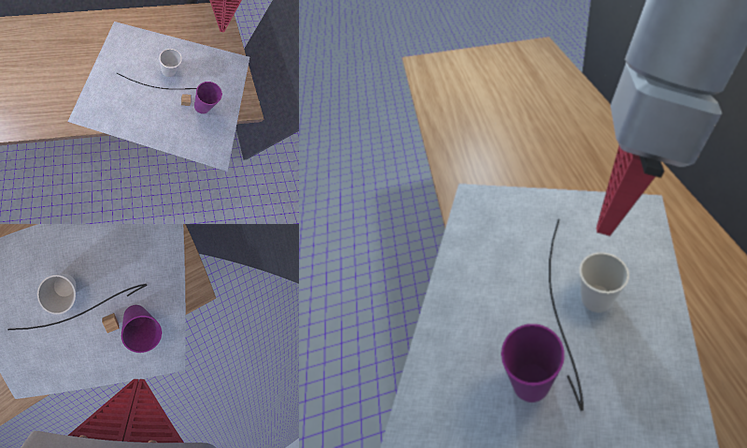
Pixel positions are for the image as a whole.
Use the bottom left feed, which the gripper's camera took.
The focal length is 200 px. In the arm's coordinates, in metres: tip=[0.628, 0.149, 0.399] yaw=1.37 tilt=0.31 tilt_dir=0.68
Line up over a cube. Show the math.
Cube: pixel (110, 322)
Spot straight below the gripper: (120, 294)
Error right in the image: about -0.028 m
Error up in the image: about -0.054 m
Image right, in the arm's axes = (cos(yaw), sin(yaw)) = (cos(1.37), sin(1.37)) = (0.199, 0.980)
Image up, in the arm's axes = (-sin(yaw), cos(yaw)) = (-0.980, 0.199)
Move = error right * image right + error up * image up = -0.028 * (0.199, 0.980) + (-0.054) * (-0.980, 0.199) = (0.047, -0.038) m
Target = tip + move = (0.628, 0.149) + (0.047, -0.038) = (0.675, 0.111) m
Length of the move = sqrt(0.047^2 + (-0.038)^2) = 0.060 m
Lined up already (within 0.02 m)? 0.060 >= 0.02, so no
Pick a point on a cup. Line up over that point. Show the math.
Cup: pixel (139, 329)
Spot straight below the gripper: (120, 294)
Error right in the image: about 0.037 m
Error up in the image: about -0.082 m
Image right, in the arm's axes = (cos(yaw), sin(yaw)) = (cos(1.37), sin(1.37)) = (0.199, 0.980)
Image up, in the arm's axes = (-sin(yaw), cos(yaw)) = (-0.980, 0.199)
Move = error right * image right + error up * image up = 0.037 * (0.199, 0.980) + (-0.082) * (-0.980, 0.199) = (0.088, 0.020) m
Target = tip + move = (0.628, 0.149) + (0.088, 0.020) = (0.716, 0.169) m
Length of the move = sqrt(0.088^2 + 0.020^2) = 0.090 m
Lined up already (within 0.02 m)? 0.090 >= 0.02, so no
